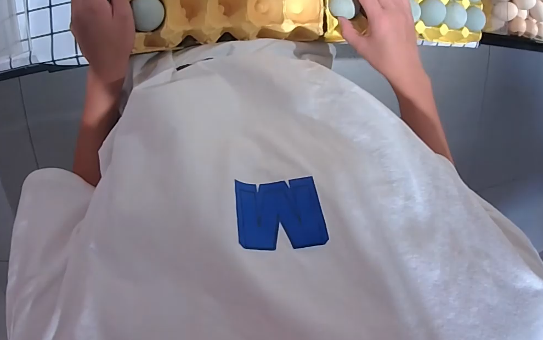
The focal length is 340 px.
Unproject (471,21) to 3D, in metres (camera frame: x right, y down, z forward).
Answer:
(0.327, -0.233, 0.435)

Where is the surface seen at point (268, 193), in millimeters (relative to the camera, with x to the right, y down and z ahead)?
(-2, 15, 210)

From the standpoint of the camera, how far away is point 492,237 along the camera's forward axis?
0.585 feet

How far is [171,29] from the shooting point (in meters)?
0.36

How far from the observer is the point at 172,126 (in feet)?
0.73

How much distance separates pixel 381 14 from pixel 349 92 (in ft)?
0.46

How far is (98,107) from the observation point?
13.41 inches

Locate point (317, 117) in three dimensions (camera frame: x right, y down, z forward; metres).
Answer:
(0.038, -0.042, 0.270)

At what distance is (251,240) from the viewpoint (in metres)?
0.18

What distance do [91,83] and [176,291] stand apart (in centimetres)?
28.1

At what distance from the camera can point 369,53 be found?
373mm

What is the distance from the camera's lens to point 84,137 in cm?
34.8

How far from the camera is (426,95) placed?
1.195 ft

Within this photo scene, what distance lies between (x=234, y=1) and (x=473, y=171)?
6.883 feet

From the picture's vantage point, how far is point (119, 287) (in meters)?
0.17
